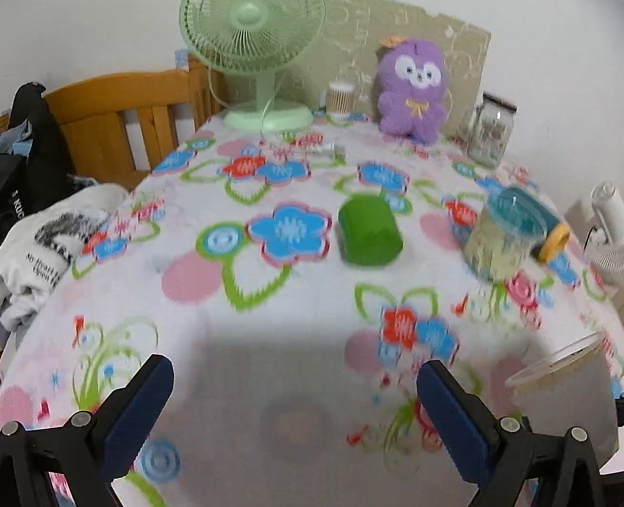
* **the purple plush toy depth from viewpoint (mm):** 460
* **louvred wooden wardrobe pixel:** not found
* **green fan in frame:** yes
